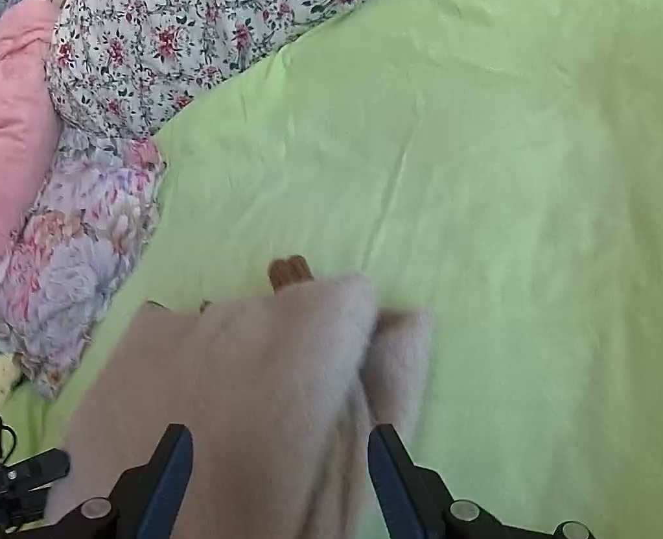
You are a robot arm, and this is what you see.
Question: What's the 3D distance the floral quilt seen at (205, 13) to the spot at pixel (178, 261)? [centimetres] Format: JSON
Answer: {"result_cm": 32.7}

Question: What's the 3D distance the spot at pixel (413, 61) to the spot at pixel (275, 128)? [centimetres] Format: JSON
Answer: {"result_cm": 18.2}

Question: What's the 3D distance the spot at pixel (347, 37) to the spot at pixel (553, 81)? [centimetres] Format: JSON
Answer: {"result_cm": 23.5}

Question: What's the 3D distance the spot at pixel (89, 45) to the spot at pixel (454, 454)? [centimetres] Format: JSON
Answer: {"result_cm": 67.4}

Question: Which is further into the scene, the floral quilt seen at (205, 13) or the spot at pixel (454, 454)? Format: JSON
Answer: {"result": "floral quilt seen at (205, 13)"}

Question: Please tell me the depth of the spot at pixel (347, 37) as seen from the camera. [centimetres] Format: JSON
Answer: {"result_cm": 38.8}

